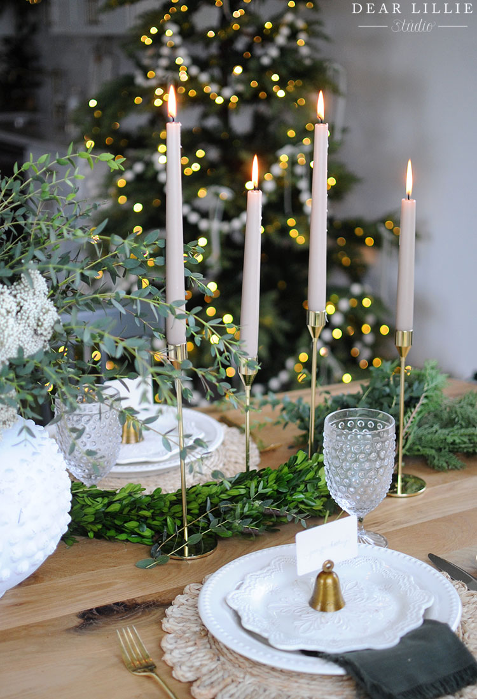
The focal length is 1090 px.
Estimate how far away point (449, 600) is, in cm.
118.5
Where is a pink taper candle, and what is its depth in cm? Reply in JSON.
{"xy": [174, 228], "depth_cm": 129.3}
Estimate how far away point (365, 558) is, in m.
1.274
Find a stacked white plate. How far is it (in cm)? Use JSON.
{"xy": [289, 621], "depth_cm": 116.4}
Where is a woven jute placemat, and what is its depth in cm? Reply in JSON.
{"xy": [197, 469], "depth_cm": 159.7}
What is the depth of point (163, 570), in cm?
132.5
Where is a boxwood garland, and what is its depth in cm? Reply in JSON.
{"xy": [203, 505], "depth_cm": 139.0}
